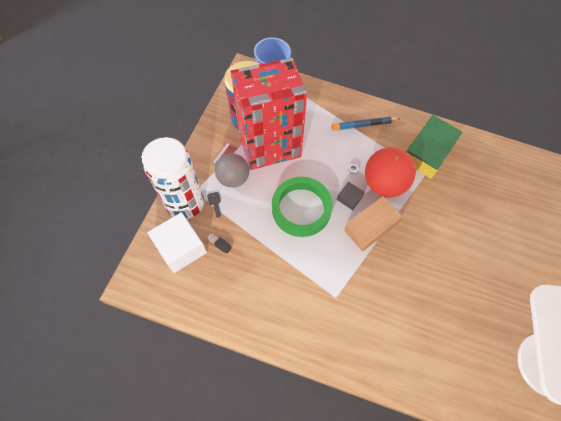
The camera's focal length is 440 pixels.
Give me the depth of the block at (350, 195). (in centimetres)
71.9 centimetres
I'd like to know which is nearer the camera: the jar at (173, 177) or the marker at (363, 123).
The jar
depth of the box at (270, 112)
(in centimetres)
63.0 centimetres
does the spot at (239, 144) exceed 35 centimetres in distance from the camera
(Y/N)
Y
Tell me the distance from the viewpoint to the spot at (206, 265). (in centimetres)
68.9 centimetres
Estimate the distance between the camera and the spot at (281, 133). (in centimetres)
68.6 centimetres
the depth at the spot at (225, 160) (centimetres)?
70.3 centimetres
